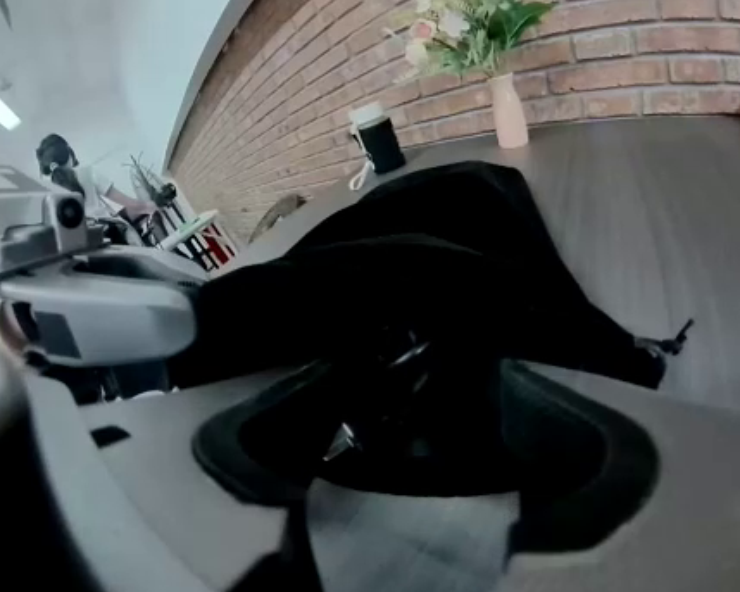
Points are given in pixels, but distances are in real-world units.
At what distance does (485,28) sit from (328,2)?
1.805ft

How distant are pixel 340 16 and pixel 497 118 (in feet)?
1.822

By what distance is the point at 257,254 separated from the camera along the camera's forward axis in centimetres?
49.2

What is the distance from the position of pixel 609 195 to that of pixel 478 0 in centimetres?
33.0

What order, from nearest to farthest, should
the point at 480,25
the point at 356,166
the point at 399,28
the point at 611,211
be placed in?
the point at 611,211 → the point at 480,25 → the point at 399,28 → the point at 356,166

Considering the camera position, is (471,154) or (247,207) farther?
(247,207)

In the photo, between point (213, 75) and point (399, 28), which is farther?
point (213, 75)

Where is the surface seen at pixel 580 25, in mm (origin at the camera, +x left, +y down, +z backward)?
(-365, -466, -204)

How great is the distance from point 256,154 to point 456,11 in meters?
1.333

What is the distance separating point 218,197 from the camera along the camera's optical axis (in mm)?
2288

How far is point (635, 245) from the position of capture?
5.46 inches

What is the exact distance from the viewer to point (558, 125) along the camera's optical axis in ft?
1.205

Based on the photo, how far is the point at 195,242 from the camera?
7.844ft

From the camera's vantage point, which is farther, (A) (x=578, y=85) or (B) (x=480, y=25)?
(A) (x=578, y=85)

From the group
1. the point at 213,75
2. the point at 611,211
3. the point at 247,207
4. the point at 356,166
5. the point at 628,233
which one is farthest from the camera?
the point at 247,207

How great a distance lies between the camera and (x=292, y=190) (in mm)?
1262

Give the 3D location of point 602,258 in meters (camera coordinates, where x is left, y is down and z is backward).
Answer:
(-0.177, -0.020, -0.151)

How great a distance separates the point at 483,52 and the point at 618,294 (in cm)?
37.8

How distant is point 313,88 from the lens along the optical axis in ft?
2.325

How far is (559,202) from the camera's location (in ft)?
0.706

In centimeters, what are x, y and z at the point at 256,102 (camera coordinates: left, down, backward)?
(55.6, -83.1, -94.6)

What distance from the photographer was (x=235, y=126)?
120.6 cm

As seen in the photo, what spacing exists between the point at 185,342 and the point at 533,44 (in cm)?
64.5
